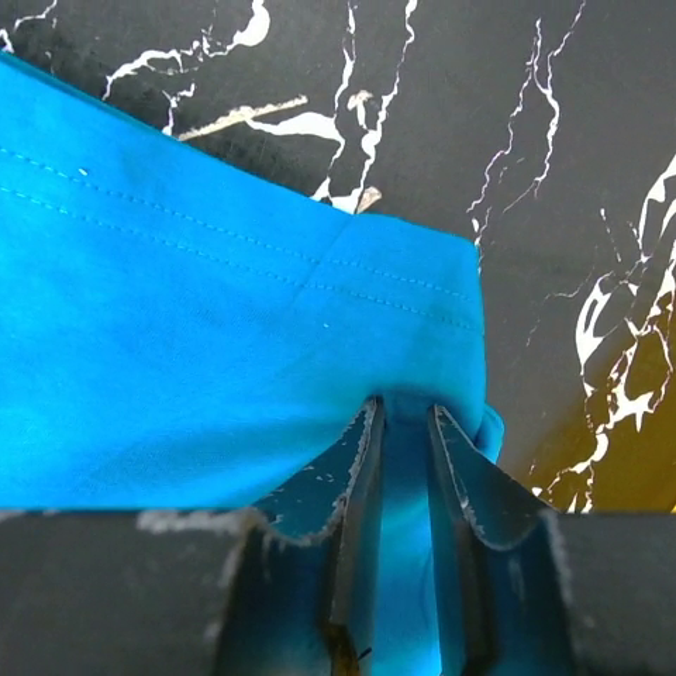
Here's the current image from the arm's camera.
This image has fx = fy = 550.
> Tell me how far the end effector's fingertips are from the teal-blue soft cloth t-shirt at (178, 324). No need to be exact.
~6 cm.
